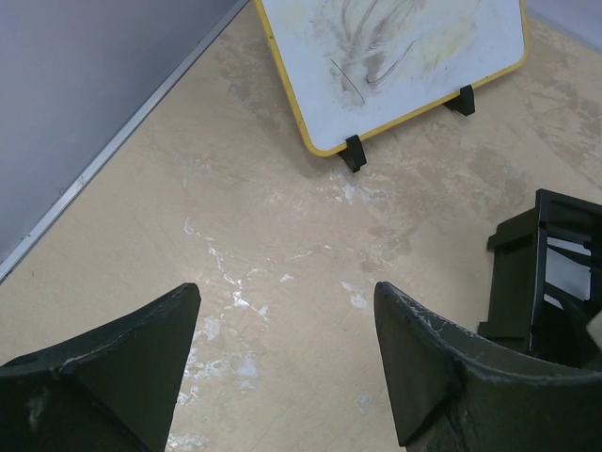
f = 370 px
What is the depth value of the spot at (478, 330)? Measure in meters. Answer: ~0.358 m
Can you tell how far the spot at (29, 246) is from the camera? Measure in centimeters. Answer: ~34.4 cm
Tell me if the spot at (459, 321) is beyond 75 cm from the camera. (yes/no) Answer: No
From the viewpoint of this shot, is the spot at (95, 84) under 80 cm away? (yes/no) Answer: Yes
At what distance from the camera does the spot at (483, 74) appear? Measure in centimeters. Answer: ~40.6 cm
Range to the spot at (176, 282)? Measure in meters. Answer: ~0.344 m
